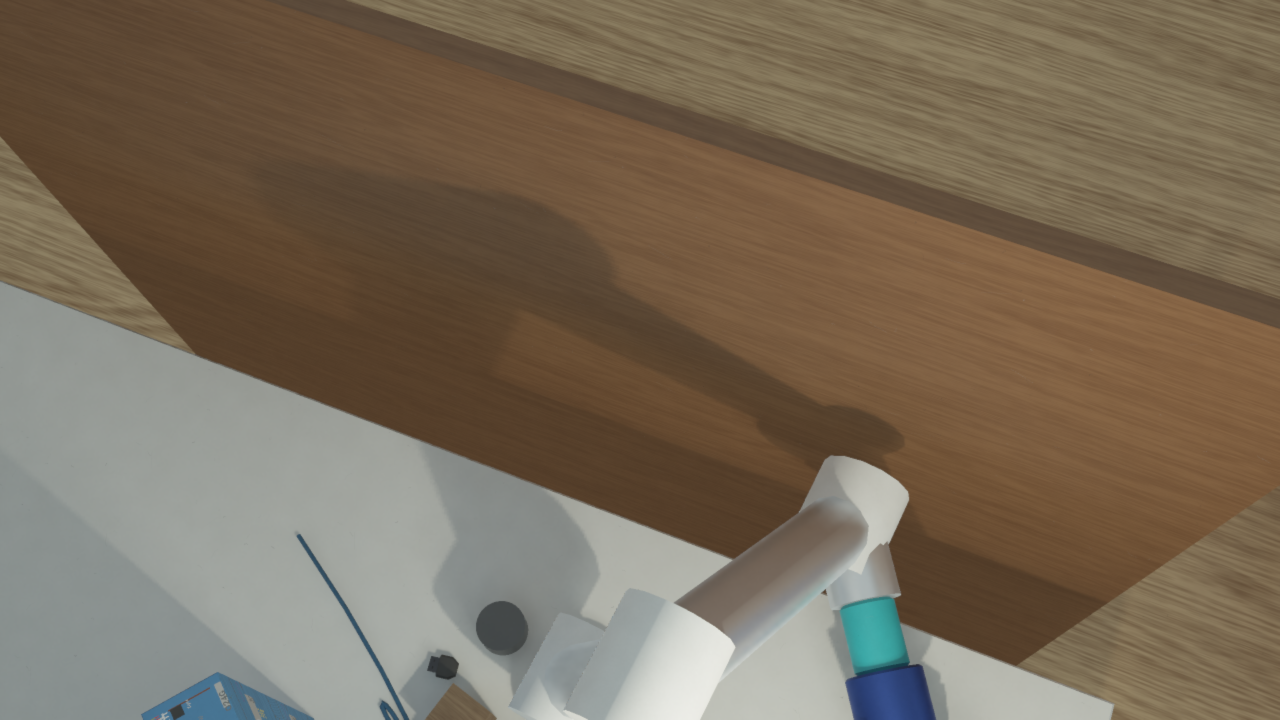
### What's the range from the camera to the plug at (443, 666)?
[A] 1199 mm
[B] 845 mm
A

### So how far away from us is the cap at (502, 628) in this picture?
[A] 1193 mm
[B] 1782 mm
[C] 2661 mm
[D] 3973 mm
A

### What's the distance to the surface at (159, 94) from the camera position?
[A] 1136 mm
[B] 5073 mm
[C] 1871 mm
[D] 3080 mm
A

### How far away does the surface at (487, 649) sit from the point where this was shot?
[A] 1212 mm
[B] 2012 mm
A

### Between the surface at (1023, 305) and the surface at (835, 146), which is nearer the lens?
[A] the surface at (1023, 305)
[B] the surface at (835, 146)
A

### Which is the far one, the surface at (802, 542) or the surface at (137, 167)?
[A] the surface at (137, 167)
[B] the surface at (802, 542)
A

